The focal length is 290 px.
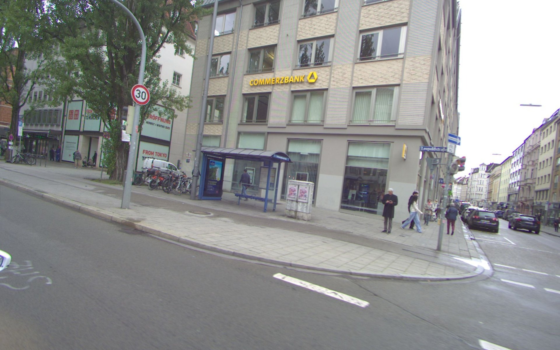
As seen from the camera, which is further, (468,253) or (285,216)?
(285,216)

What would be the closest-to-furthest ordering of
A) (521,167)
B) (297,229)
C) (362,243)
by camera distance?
(362,243)
(297,229)
(521,167)

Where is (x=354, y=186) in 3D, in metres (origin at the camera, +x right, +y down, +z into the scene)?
(6.02, 0.29, 23.65)

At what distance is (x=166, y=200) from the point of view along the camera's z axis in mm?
12710

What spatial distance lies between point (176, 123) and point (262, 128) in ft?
56.5

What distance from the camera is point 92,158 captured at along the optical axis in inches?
1381

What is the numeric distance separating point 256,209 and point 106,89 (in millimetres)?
11290

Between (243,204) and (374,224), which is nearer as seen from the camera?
(374,224)

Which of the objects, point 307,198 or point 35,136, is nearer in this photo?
point 307,198

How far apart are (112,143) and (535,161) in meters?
73.2

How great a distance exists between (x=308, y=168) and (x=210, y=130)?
909 cm

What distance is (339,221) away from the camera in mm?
13458

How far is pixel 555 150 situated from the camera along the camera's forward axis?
151 ft

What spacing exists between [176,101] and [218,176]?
7.40m

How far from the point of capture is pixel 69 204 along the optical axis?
8717 millimetres

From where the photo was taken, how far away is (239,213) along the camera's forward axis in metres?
11.6

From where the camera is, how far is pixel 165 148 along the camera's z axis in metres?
32.6

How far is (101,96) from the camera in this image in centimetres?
1657

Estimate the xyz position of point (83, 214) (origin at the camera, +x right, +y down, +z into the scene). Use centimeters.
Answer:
(-549, 85, 799)

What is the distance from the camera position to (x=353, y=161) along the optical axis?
1804 cm

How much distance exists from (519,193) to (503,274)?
79334 millimetres

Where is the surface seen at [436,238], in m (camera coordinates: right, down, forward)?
(6.77, 2.33, 12.55)

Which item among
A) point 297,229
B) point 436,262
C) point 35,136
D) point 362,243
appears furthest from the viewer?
point 35,136
